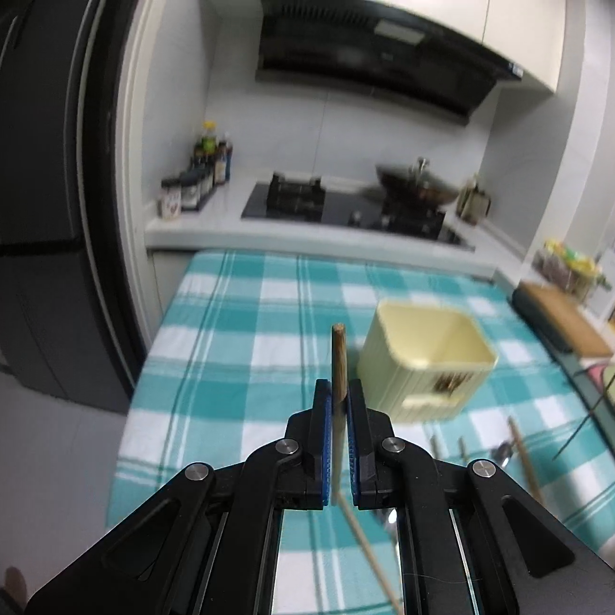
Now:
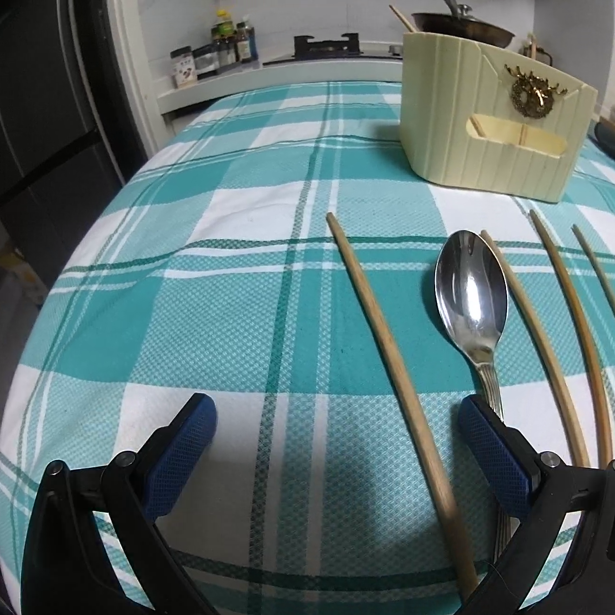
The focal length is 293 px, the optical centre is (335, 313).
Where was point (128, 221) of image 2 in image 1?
[176, 431]
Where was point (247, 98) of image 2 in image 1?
[228, 264]
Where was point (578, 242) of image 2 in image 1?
[460, 450]
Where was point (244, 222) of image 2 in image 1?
hidden
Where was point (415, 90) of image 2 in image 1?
[377, 371]
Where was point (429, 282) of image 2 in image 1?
hidden
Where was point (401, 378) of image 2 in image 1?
[364, 541]
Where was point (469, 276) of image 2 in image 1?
hidden
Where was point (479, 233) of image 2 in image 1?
hidden
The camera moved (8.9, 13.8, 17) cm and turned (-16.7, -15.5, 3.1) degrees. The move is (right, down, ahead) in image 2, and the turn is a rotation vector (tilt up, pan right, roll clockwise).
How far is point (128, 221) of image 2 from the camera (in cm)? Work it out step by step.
In image 1: (176, 431)
Lens distortion: too large to triangulate
Depth ≈ 20.9 cm
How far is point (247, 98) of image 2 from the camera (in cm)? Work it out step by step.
In image 1: (228, 264)
Lens distortion: too large to triangulate
Depth ≈ 44.2 cm
